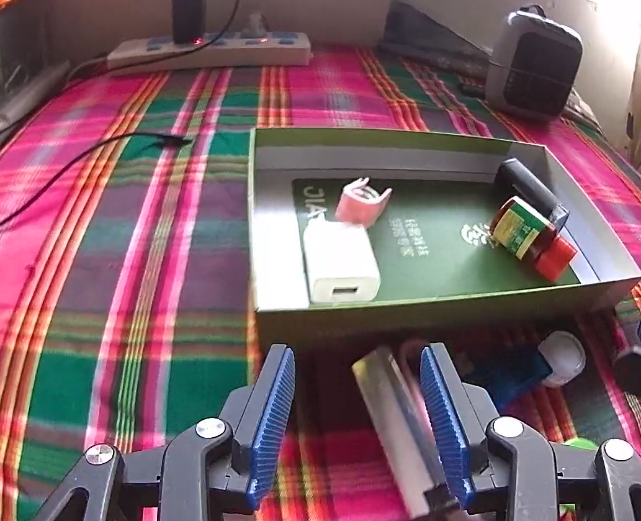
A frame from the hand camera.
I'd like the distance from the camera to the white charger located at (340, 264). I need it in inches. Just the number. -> 7.2
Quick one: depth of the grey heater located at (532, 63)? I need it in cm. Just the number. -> 35.0
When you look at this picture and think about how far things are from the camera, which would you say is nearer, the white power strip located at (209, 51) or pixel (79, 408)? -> pixel (79, 408)
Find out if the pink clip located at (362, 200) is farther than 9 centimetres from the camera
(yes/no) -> Yes
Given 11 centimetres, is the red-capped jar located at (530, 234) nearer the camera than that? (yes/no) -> No
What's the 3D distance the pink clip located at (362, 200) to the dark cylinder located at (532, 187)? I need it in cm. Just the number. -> 13.5
